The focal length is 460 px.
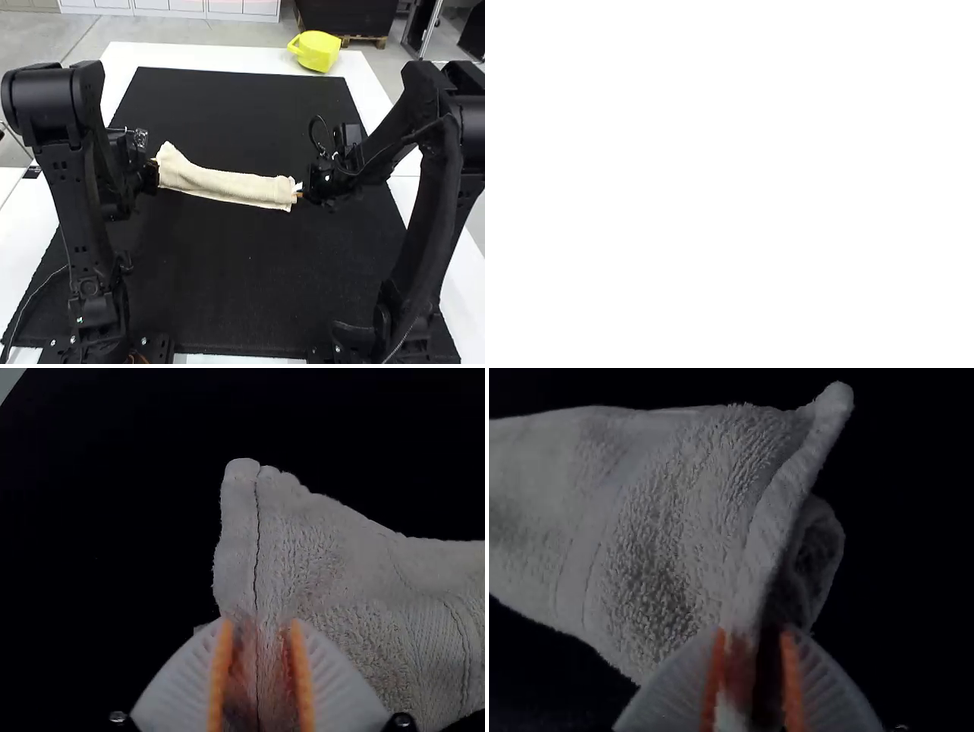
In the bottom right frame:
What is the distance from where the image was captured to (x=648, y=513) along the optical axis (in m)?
0.140

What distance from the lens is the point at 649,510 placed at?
0.459 feet

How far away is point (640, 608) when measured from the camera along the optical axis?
0.136 metres

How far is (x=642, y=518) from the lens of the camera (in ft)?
0.460

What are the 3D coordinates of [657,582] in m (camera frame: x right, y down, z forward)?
(-0.022, 0.009, 0.136)

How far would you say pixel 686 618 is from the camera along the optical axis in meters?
0.131

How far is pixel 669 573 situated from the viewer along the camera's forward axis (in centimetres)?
13.5

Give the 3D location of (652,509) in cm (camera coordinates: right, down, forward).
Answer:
(-2.4, -1.2, 14.0)

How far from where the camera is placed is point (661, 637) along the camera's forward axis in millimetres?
133

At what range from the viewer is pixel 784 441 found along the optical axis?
12.2 cm

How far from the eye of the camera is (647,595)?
0.445 ft
